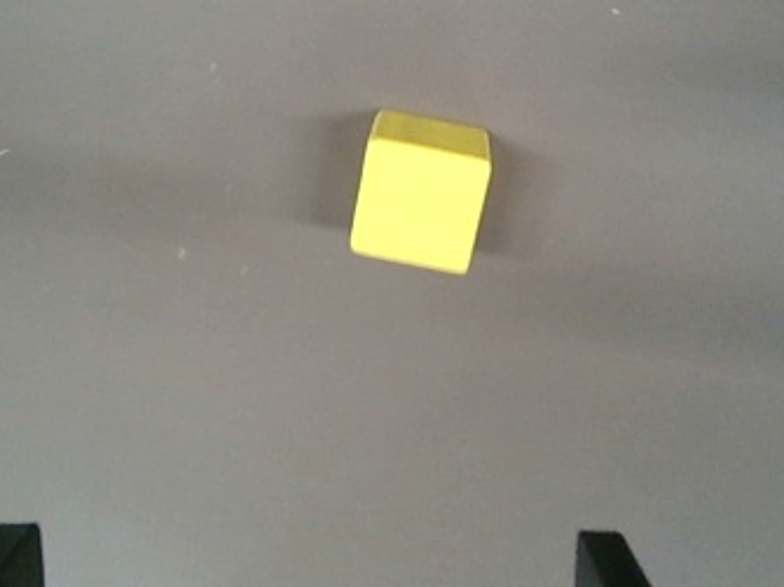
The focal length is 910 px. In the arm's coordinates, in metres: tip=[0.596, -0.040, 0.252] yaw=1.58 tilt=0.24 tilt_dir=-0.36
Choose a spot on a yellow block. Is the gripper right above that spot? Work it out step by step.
Yellow block: pixel (424, 192)
Where the gripper would land: (391, 193)
Gap right in the image ≈ 0.013 m
Gap up in the image ≈ 0.001 m
Image right, in the arm's axes = (cos(yaw), sin(yaw)) = (cos(1.58), sin(1.58)) = (-0.009, 1.000)
Image up, in the arm's axes = (-sin(yaw), cos(yaw)) = (-1.000, -0.009)
Move = gap right × image right + gap up × image up = 0.013 × (-0.009, 1.000) + 0.001 × (-1.000, -0.009) = (-0.001, 0.013) m
Goal = tip + move = (0.596, -0.040) + (-0.001, 0.013) = (0.595, -0.027) m
Length of the move = √((-0.001)² + 0.013²) = 0.013 m
Lined up (within 0.02 m)? 0.013 < 0.02, so yes
